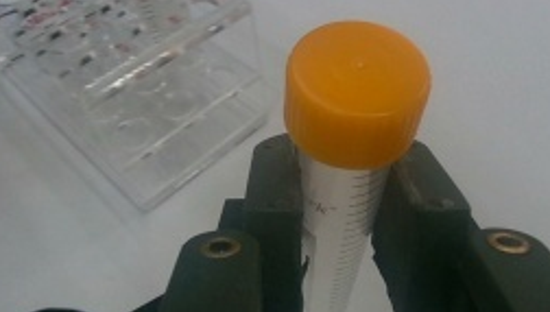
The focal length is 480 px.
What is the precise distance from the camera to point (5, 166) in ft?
0.825

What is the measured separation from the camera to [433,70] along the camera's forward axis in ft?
0.883

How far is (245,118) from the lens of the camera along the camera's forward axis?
25.5 cm

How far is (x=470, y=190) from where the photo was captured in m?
0.217

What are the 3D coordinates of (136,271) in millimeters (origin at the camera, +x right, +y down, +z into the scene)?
(-60, 50, 207)

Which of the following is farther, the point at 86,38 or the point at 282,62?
the point at 282,62

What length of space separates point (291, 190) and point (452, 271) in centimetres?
3.0

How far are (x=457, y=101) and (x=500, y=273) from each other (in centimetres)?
20.7

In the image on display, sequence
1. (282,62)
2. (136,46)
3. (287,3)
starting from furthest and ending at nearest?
1. (287,3)
2. (282,62)
3. (136,46)

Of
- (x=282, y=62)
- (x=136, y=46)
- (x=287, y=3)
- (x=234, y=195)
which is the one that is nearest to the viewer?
(x=136, y=46)

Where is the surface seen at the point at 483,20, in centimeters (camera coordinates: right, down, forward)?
(13.1, -8.5, 29.4)

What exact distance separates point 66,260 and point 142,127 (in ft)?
0.224

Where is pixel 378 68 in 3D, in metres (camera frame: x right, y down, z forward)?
(0.013, -0.011, 0.058)

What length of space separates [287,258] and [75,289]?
16.4 centimetres

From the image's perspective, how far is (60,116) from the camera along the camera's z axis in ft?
0.888

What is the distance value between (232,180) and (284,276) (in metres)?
0.161

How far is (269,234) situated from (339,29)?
31 mm

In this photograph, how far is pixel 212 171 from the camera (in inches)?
9.38

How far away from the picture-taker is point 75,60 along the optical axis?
0.621 ft

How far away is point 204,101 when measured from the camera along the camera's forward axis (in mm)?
225

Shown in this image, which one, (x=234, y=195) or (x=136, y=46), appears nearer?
(x=136, y=46)

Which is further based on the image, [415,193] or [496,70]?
[496,70]

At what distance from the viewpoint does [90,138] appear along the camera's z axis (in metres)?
0.258
